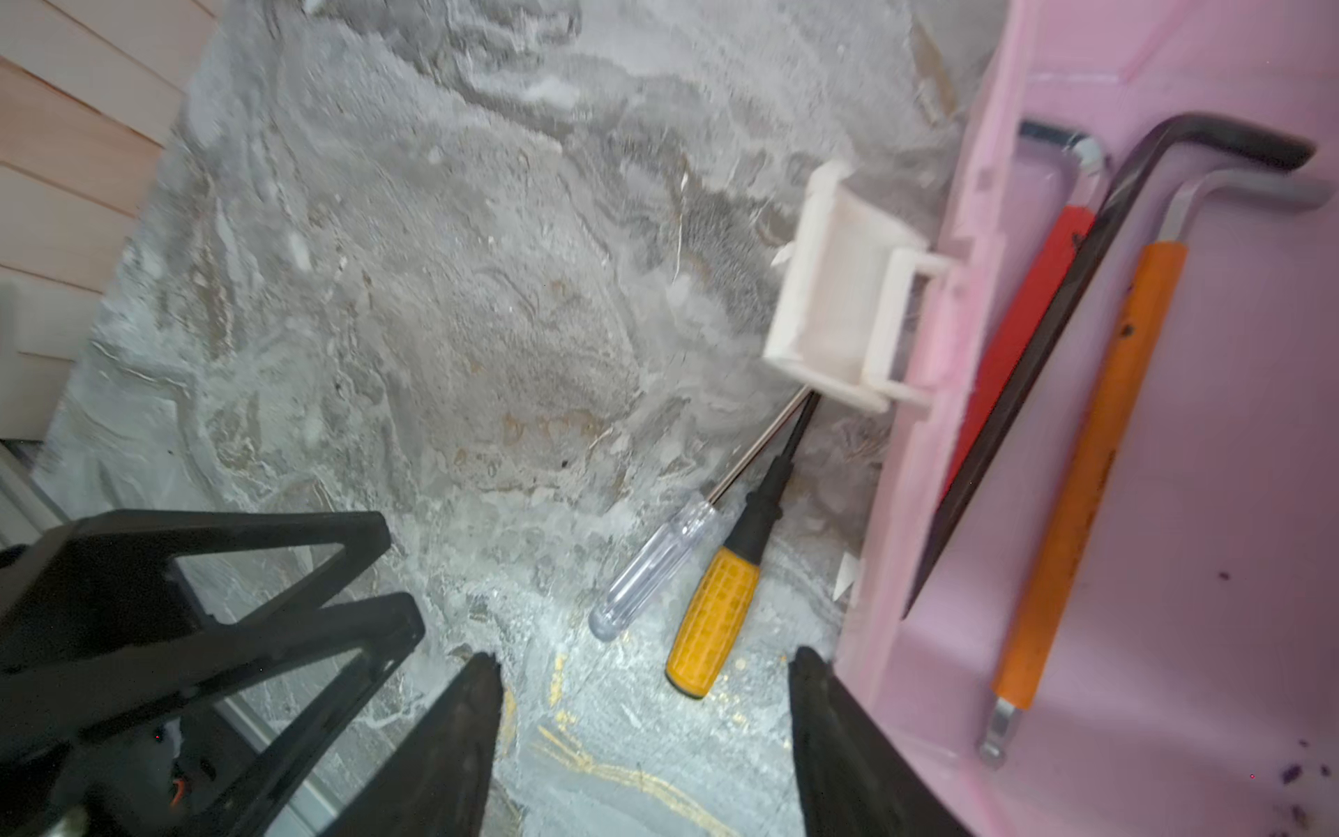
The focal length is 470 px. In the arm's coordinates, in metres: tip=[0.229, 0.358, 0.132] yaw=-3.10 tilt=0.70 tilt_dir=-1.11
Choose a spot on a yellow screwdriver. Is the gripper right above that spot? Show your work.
Yellow screwdriver: at (718, 608)
Going straight down, the gripper lands at: (711, 586)
Gap right in the image ≈ 0.004 m
Gap up in the image ≈ -0.007 m
Image right, in the arm's axes = (cos(yaw), sin(yaw)) = (cos(-3.10), sin(-3.10)) = (-0.999, -0.042)
Image up, in the arm's axes = (-sin(yaw), cos(yaw)) = (0.042, -0.999)
Move = gap right * image right + gap up * image up = 0.004 * (-0.999, -0.042) + (-0.007) * (0.042, -0.999) = (-0.004, 0.007) m
Target = tip + move = (0.229, 0.358) + (-0.004, 0.007) = (0.225, 0.365) m
Distance to move = sqrt((-0.004)^2 + 0.007^2) = 0.008 m
Lined up (within 0.02 m)? 0.008 < 0.02, so yes
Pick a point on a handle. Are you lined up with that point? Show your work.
Handle: at (1132, 344)
Going straight down, the gripper lands at: (711, 586)
Gap right in the image ≈ 0.148 m
Gap up in the image ≈ 0.082 m
Image right, in the arm's axes = (cos(yaw), sin(yaw)) = (cos(-3.10), sin(-3.10)) = (-0.999, -0.042)
Image up, in the arm's axes = (-sin(yaw), cos(yaw)) = (0.042, -0.999)
Move = gap right * image right + gap up * image up = 0.148 * (-0.999, -0.042) + 0.082 * (0.042, -0.999) = (-0.144, -0.088) m
Target = tip + move = (0.229, 0.358) + (-0.144, -0.088) = (0.085, 0.270) m
Distance to move = sqrt((-0.144)^2 + (-0.088)^2) = 0.169 m
Lined up (within 0.02 m)? 0.169 >= 0.02, so no
